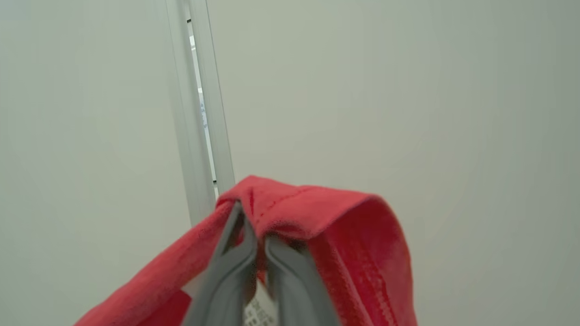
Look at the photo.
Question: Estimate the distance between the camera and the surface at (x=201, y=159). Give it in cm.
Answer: From where the picture was taken, the surface at (x=201, y=159) is about 47.7 centimetres away.

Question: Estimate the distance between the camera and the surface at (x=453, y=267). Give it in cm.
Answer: From where the picture was taken, the surface at (x=453, y=267) is about 37.2 centimetres away.

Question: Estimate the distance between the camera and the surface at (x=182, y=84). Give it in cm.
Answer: From where the picture was taken, the surface at (x=182, y=84) is about 49.1 centimetres away.

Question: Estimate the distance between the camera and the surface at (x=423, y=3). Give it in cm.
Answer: From where the picture was taken, the surface at (x=423, y=3) is about 39.4 centimetres away.

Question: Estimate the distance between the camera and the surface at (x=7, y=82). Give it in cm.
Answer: From where the picture was taken, the surface at (x=7, y=82) is about 62.0 centimetres away.

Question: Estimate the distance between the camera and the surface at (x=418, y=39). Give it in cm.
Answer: From where the picture was taken, the surface at (x=418, y=39) is about 39.4 centimetres away.

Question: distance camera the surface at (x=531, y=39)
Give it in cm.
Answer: The camera sees the surface at (x=531, y=39) at a depth of 36.1 centimetres.

